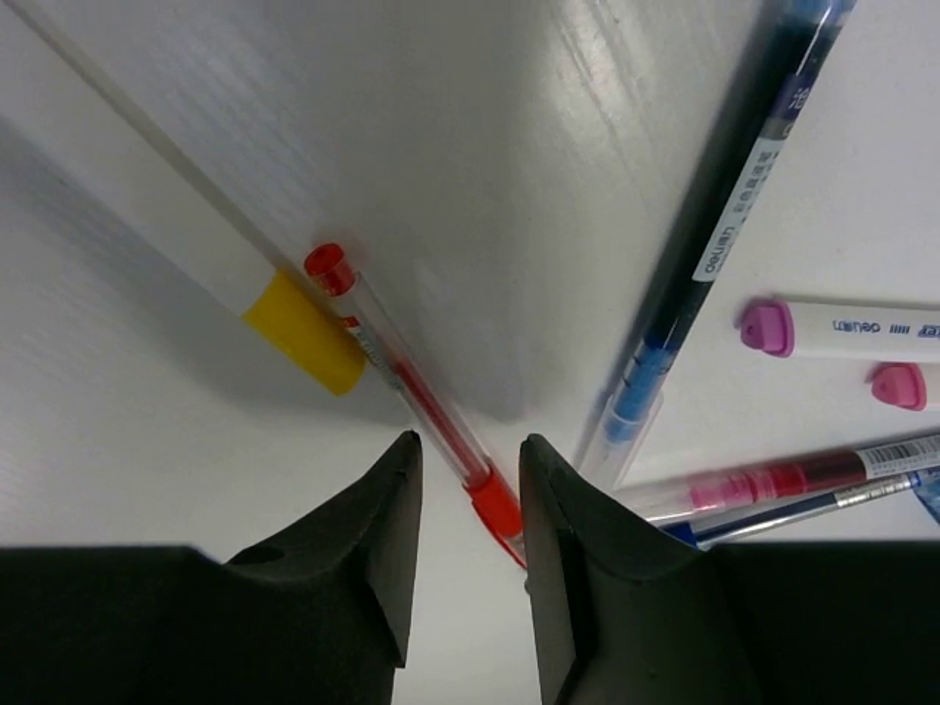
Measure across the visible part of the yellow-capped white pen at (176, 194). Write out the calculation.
True size ≈ 1.5 cm
Edge pixels: (138, 233), (199, 171)
Apparent size = √((199 - 138)² + (233 - 171)²) = 87 px
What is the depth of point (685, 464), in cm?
17.9
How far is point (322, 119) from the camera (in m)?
0.097
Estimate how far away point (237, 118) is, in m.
0.096
